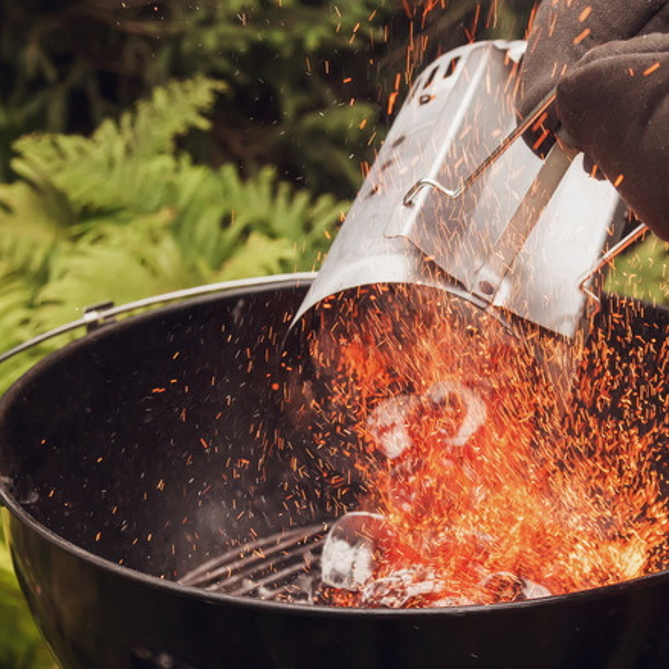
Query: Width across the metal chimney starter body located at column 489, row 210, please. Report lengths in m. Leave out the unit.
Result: 0.175
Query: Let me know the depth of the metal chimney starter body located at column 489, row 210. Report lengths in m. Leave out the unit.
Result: 0.966
